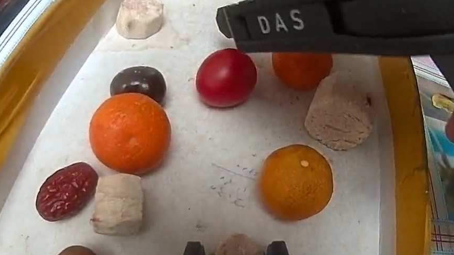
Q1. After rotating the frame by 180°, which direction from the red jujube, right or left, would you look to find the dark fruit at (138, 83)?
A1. left

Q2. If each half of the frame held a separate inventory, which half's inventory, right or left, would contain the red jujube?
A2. left

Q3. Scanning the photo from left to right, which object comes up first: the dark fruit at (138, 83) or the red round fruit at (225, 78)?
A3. the dark fruit

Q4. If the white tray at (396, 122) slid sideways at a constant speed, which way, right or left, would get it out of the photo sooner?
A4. right

